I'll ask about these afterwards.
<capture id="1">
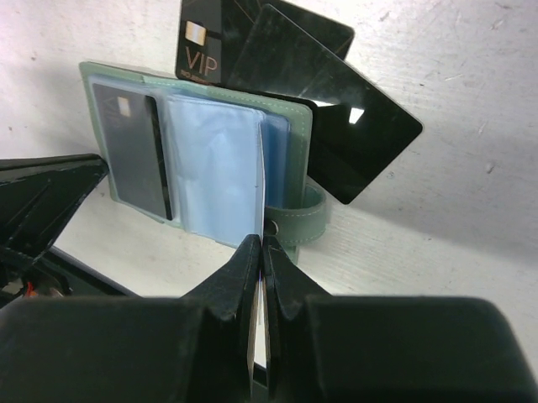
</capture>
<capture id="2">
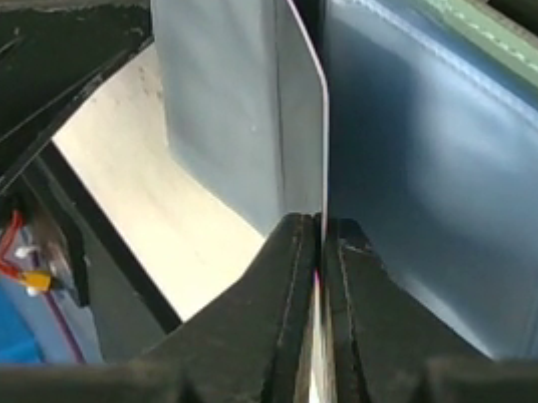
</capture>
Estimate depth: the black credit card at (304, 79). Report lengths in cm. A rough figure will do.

15 centimeters

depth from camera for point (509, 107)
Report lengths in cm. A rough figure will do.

11 centimeters

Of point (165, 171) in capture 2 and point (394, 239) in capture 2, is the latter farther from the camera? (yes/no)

no

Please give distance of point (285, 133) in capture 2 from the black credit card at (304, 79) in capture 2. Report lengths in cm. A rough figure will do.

2 centimeters

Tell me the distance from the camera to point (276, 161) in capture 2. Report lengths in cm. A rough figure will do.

18 centimeters

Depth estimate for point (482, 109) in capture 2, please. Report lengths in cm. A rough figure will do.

11 centimeters

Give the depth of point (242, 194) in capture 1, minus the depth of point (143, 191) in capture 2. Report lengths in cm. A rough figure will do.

-13 centimeters

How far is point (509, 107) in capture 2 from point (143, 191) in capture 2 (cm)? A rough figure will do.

22 centimeters

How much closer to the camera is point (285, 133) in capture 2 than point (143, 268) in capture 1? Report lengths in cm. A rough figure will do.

13 centimeters

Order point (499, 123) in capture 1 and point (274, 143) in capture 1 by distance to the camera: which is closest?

point (499, 123) in capture 1

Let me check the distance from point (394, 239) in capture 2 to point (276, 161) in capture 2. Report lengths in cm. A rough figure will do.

4 centimeters

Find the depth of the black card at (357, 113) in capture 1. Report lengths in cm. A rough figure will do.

14 centimeters

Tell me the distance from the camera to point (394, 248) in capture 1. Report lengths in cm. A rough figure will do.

17 centimeters

